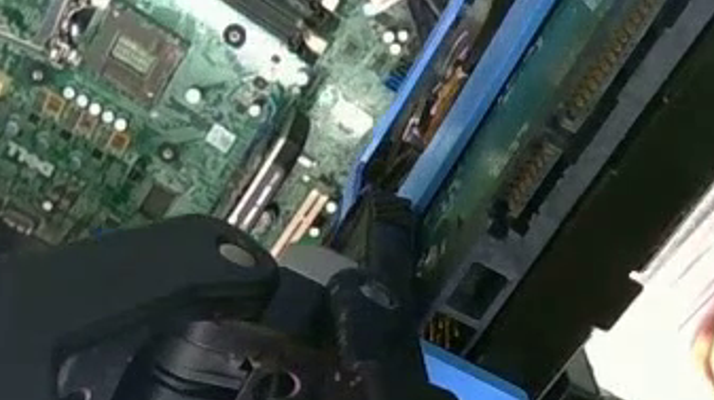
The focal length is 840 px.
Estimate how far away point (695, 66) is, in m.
0.104
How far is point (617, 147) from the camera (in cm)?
11.0
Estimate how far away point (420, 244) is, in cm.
13.9
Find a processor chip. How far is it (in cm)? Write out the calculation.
Location: (136, 56)
Edges: (98, 34), (171, 77)
Size in pixels = √((171 - 98)² + (77 - 34)²) = 85 px
Real size ≈ 4.1 cm
Distance = focal length · real size / size in pixels = 840 · 4.1 / 85 = 40.5 cm
